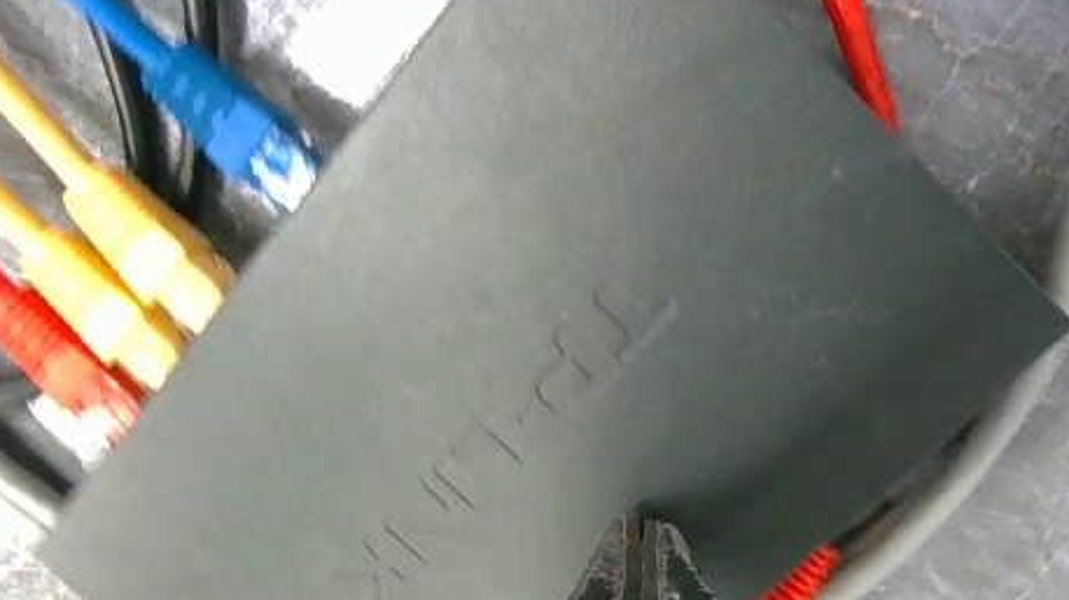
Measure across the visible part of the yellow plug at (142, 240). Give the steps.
Real size ≈ 1.4 cm
Edge pixels: (117, 271), (170, 209)
Size in pixels = sqrt((170 - 117)^2 + (271 - 209)^2) = 82 px
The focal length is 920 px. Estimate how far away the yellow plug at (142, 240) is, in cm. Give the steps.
Distance from the camera = focal length * real size / size in pixels = 920 * 1.4 / 82 = 15.7 cm
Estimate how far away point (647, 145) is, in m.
0.132
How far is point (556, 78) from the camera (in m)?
0.130
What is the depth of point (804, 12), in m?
0.153
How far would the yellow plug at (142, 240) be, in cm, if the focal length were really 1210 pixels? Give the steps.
Distance from the camera = focal length * real size / size in pixels = 1210 * 1.4 / 82 = 20.7 cm
